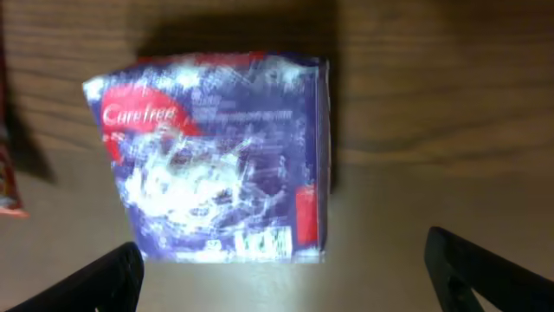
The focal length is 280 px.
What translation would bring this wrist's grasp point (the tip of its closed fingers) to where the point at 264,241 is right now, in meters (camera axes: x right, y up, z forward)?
(-0.006, -0.015, 0.068)

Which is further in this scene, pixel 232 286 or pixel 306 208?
pixel 232 286

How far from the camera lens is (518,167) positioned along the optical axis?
178mm

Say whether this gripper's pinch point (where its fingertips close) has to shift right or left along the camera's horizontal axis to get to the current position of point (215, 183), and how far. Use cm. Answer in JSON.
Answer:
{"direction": "left", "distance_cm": 3.2}

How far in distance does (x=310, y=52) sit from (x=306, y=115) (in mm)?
55

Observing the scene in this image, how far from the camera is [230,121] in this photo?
0.457 ft

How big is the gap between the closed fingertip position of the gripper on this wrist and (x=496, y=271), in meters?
0.061

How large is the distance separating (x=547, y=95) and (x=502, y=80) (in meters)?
0.027

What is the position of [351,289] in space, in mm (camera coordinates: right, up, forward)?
(66, -114, 237)

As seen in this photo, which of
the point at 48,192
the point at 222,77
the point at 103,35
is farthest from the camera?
the point at 48,192

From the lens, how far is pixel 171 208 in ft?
0.520

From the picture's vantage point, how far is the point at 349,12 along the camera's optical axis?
6.27 inches

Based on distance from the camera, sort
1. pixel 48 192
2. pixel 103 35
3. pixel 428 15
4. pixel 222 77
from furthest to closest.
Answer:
1. pixel 48 192
2. pixel 103 35
3. pixel 428 15
4. pixel 222 77

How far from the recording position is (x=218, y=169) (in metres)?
0.148

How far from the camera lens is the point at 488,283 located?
6.6 centimetres

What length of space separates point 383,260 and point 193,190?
0.159 m

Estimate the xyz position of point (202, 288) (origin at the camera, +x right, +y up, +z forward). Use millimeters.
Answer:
(-68, -124, 261)

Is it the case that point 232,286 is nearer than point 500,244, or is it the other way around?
point 500,244

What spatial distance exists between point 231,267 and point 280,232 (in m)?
0.110

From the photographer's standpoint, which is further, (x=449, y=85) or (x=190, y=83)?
(x=449, y=85)

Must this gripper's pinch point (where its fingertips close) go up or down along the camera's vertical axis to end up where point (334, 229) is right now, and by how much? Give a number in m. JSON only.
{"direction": "down", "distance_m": 0.022}

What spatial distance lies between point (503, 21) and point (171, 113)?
183mm

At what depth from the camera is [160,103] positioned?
0.138 metres

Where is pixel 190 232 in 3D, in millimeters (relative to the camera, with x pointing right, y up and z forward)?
(-49, -45, 164)

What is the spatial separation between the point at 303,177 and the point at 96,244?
0.731 feet

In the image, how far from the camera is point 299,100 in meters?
0.134

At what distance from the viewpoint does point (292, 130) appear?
0.457 feet
